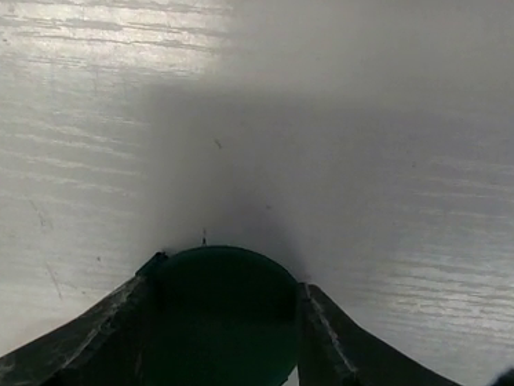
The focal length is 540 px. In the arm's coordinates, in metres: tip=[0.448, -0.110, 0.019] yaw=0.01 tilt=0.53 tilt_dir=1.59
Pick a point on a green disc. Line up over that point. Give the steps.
Green disc: at (221, 353)
Spot straight below the gripper: (221, 291)
Gap right in the image ≈ 0.000 m
Gap up in the image ≈ -0.016 m
Image right, in the arm's axes = (cos(yaw), sin(yaw)) = (cos(0.01), sin(0.01)) = (1.000, 0.010)
Image up, in the arm's axes = (-sin(yaw), cos(yaw)) = (-0.010, 1.000)
Move = gap right × image right + gap up × image up = 0.000 × (1.000, 0.010) + (-0.016) × (-0.010, 1.000) = (0.000, -0.016) m
Target = tip + move = (0.448, -0.110) + (0.000, -0.016) = (0.448, -0.126) m
Distance to move = √(0.000² + (-0.016)²) = 0.016 m
Lined up before moving (within 0.02 m)? 0.016 < 0.02, so yes
